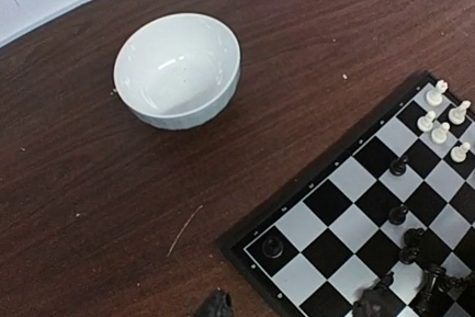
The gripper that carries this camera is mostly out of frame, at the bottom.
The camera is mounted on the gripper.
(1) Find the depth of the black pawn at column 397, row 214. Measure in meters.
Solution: approximately 0.296 meters
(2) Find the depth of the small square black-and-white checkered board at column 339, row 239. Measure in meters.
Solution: approximately 0.293 meters
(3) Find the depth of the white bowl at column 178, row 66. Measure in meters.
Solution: approximately 0.367 meters
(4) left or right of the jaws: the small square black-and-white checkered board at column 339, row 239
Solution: right
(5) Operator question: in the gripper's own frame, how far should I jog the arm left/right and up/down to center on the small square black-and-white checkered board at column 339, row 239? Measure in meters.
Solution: right: 0.038 meters, then down: 0.127 meters
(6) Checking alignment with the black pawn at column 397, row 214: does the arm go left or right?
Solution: right
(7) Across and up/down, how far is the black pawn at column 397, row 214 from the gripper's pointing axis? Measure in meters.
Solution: right: 0.088 meters, then down: 0.111 meters
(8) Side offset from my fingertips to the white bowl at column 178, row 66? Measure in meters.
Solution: left: 0.119 meters
